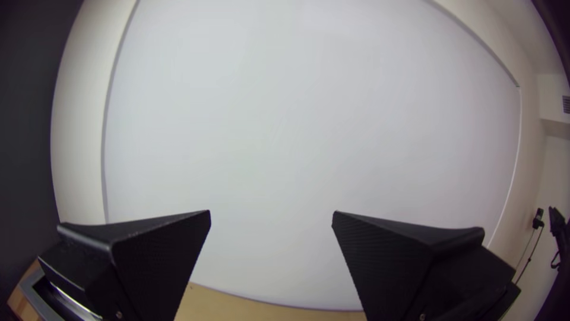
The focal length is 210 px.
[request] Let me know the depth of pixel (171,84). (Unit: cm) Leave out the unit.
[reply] 48.2
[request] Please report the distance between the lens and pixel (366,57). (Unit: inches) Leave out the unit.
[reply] 17.5
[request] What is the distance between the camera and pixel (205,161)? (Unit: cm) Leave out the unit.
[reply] 51.2
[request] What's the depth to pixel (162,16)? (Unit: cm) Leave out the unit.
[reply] 45.2
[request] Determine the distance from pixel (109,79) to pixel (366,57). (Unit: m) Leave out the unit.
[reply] 0.795
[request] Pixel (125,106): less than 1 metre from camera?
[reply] Yes
